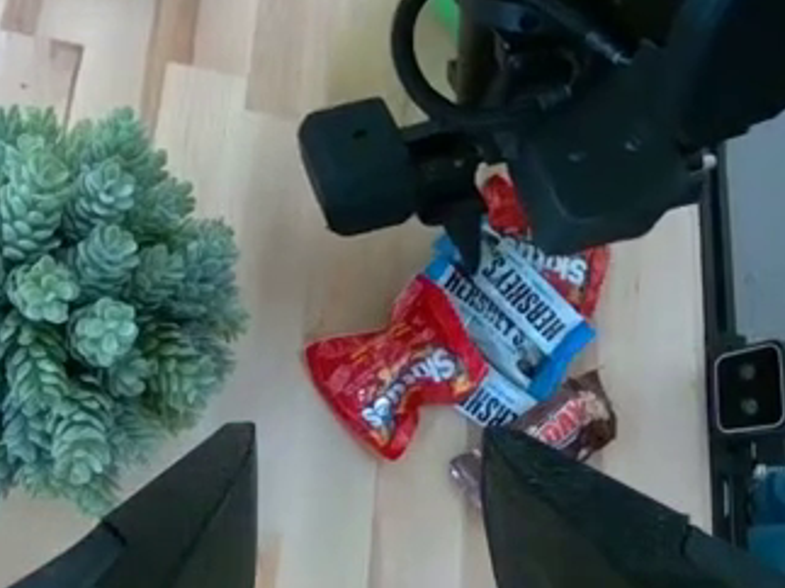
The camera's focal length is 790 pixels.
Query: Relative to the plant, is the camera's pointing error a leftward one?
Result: No.
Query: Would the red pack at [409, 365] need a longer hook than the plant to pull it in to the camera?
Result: Yes.
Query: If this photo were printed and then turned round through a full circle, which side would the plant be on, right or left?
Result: Left.
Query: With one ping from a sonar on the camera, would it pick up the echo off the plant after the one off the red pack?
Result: No.
